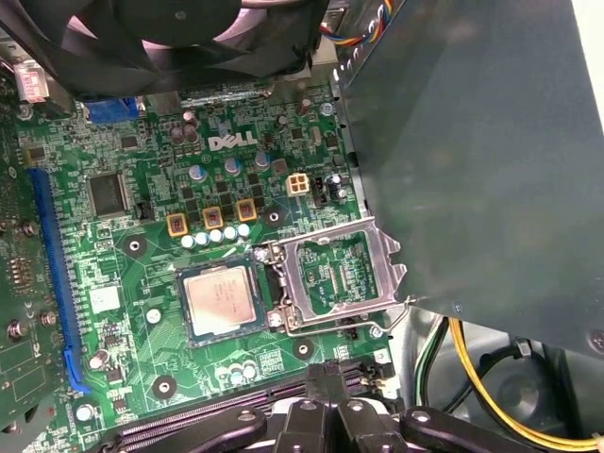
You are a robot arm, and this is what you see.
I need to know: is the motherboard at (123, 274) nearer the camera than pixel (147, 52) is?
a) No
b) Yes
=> a) No
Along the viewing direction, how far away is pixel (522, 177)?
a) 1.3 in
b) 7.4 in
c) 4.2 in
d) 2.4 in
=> c) 4.2 in
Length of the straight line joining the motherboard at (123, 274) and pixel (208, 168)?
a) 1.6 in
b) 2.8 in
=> b) 2.8 in
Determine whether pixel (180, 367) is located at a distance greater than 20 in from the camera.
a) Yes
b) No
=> b) No
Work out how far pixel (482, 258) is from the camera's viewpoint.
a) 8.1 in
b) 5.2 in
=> b) 5.2 in
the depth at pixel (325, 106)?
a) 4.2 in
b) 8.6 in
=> b) 8.6 in
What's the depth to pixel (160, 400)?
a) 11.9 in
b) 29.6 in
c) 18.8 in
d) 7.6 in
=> d) 7.6 in
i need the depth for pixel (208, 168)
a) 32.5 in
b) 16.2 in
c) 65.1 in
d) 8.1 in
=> d) 8.1 in
